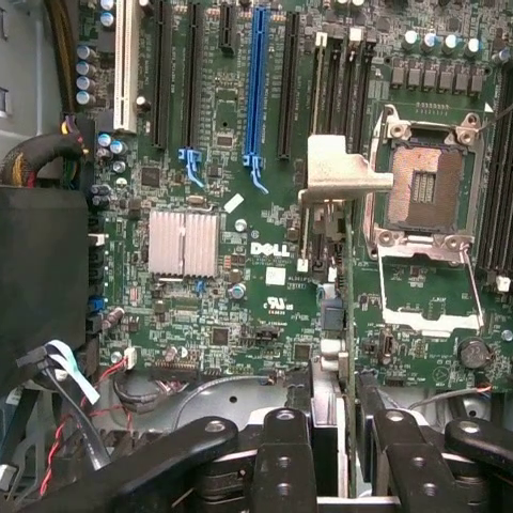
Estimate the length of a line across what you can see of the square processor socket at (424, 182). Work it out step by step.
True size ≈ 5.7 cm
Edge pixels: (421, 231), (428, 145)
Apparent size = sqrt((428 - 421)^2 + (231 - 145)^2) = 86 px
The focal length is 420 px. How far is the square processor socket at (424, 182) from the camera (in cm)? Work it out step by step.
Distance from the camera = focal length * true size / apparent size = 420 * 5.7 / 86 = 27.8 cm
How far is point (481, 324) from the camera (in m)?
0.248
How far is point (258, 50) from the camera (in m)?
0.262
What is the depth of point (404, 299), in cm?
29.6
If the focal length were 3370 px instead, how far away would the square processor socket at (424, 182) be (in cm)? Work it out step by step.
Distance from the camera = focal length * true size / apparent size = 3370 * 5.7 / 86 = 223.4 cm
